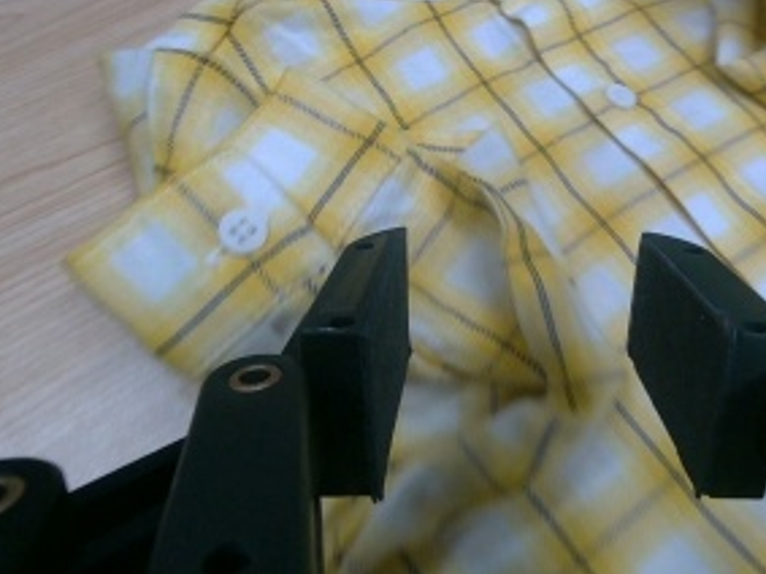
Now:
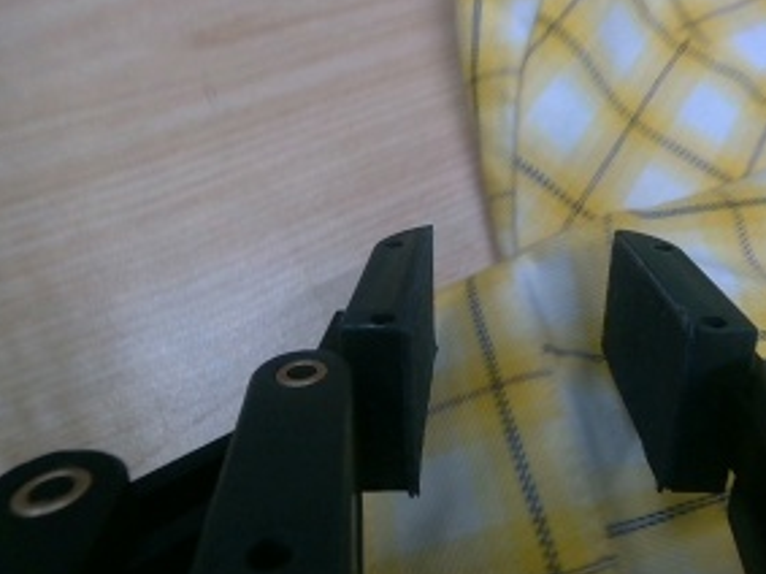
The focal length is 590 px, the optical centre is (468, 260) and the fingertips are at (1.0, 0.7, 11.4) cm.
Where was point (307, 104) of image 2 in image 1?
[24, 266]
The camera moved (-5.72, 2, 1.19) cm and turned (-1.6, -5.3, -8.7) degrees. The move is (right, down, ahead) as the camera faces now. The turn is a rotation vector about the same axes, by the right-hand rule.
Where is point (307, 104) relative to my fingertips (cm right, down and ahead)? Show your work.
Same point in image 1: (24, 266)
Lens distortion: small
With the camera's turn undone = (24, 266) rotated by (1.6, 5.3, 8.7) degrees = (108, 190)
Parallax in x = 108 − 307 = -199 px
Pixels from centre = 108 − 468 = -360 px
Depth = (focal length × move right − pixels from centre × move ahead) ÷ parallax = (590 × (-5.72) − (-360) × 1.19) ÷ (-199) = (-3374.8 − (-428.4)) ÷ (-199) = -2946.4 ÷ (-199) = 14.8 cm
Right of the camera = (x − centre x) × depth ÷ focal length = (307 − 468) × 14.8 ÷ 590 = -4.0 cm
Down from the camera = (y − centre y) × depth ÷ focal length = (104 − 260) × 14.8 ÷ 590 = -3.9 cm
Offset = (right, down, depth) − fingertips = (-4.0, -3.9, 14.8) − (1.0, 0.7, 11.4) = (-5.0, -4.6, 3.4) cm
Would the fingertips close on that exact spot? no
